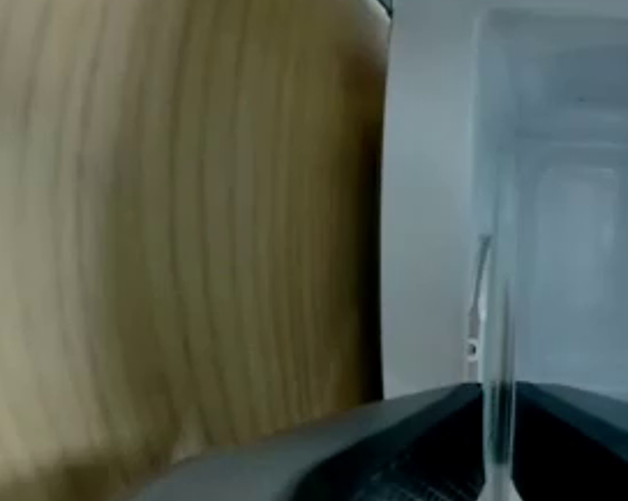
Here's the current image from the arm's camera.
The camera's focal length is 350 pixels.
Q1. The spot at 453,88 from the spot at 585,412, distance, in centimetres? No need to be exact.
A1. roughly 9 centimetres

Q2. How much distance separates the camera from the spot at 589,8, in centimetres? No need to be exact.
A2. roughly 6 centimetres

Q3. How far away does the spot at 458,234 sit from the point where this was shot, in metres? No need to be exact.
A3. roughly 0.10 metres

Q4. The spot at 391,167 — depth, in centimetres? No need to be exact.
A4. roughly 10 centimetres

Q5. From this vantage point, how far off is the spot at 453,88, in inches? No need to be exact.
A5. roughly 3 inches

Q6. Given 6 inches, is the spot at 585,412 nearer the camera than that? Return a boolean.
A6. true

